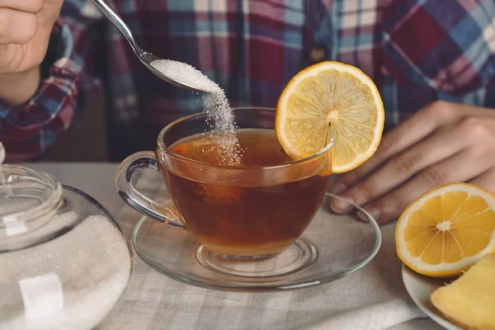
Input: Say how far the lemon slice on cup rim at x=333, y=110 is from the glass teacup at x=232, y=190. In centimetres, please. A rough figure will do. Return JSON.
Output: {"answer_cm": 9}
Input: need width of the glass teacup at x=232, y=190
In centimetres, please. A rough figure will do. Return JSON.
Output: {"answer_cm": 11}
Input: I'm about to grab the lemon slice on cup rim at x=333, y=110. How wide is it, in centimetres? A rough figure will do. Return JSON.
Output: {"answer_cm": 6}
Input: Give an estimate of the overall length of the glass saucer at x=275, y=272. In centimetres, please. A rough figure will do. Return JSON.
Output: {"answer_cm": 13}
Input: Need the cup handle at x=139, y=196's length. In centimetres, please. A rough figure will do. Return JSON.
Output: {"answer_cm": 5}
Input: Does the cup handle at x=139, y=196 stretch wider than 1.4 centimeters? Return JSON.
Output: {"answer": true}
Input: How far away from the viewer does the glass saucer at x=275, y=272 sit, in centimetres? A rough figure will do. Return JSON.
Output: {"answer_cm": 50}
